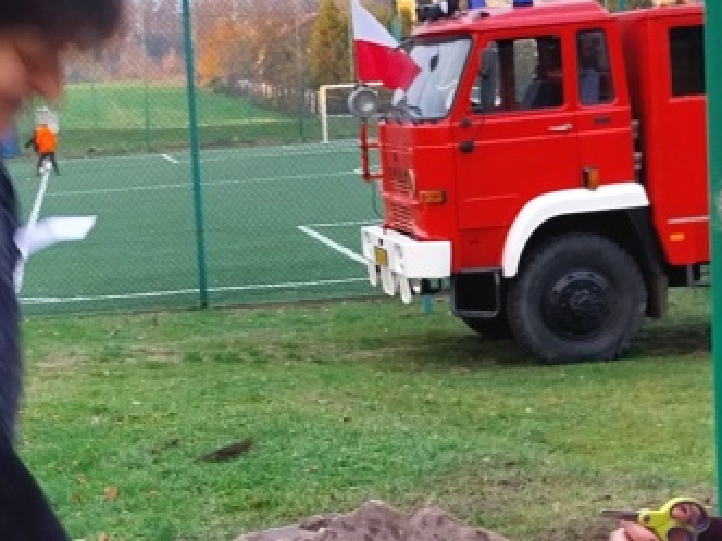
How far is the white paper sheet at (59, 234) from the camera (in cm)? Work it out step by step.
Edge pixels: (17, 245), (97, 217)
Physical span ~ 11.5 cm
Span in the image = sqrt((97 - 17)**2 + (245 - 217)**2) = 85 px
Focal length ~ 2010 px
Depth = focal length * physical span / span in the image = 2010 * 11.5 / 85 = 271.9 cm
